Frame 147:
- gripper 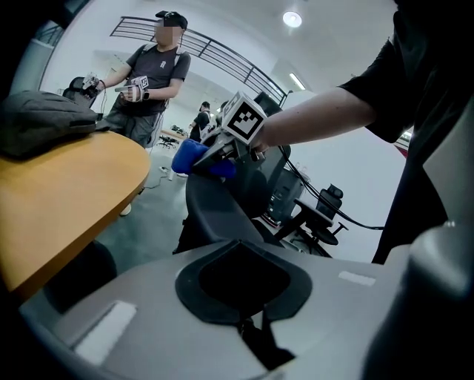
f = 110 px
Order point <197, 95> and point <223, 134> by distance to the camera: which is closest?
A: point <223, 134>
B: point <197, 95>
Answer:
A
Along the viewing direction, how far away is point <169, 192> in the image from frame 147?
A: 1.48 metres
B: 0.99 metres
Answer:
A
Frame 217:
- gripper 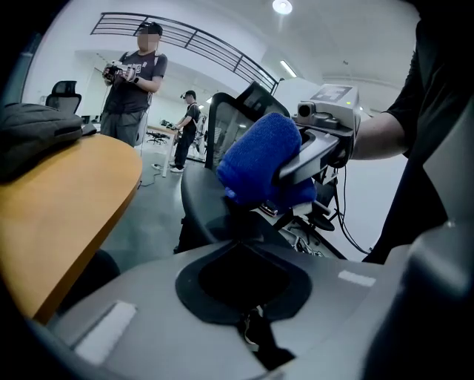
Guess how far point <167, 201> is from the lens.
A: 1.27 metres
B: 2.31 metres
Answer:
A
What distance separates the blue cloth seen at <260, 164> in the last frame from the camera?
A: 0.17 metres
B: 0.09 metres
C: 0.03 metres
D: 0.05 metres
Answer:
B
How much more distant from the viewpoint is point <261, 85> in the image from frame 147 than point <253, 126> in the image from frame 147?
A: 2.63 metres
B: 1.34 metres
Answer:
A
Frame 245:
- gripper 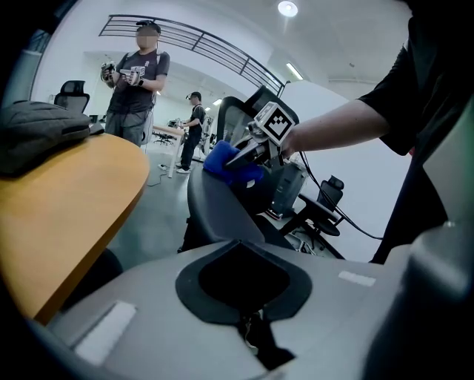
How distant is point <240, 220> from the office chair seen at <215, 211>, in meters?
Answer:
0.03 metres.
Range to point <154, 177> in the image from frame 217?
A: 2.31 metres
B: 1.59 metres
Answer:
B
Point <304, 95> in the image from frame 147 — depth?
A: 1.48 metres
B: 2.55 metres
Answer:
B
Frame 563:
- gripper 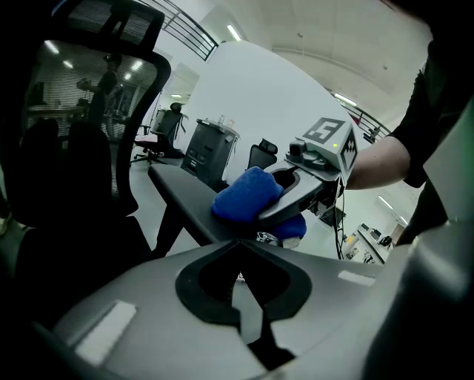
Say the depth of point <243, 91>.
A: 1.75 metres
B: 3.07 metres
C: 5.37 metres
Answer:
A
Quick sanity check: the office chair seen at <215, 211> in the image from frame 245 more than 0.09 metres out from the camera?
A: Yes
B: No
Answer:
A
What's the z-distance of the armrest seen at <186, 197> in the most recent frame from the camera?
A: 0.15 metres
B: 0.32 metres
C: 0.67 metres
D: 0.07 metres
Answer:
A
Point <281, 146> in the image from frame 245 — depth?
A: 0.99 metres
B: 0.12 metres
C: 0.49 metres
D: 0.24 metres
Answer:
D
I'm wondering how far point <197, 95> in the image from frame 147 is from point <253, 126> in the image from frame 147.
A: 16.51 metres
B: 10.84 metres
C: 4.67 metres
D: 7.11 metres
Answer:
C
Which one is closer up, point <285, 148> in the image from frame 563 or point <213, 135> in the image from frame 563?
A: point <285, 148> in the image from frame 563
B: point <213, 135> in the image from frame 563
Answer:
B
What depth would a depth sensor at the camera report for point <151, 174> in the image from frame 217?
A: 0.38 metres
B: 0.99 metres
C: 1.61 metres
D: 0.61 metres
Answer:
C
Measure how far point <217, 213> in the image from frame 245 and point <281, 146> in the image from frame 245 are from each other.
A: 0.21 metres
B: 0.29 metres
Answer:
A
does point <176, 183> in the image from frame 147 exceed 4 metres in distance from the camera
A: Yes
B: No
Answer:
B
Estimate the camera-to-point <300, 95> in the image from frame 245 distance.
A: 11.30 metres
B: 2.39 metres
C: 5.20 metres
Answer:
B
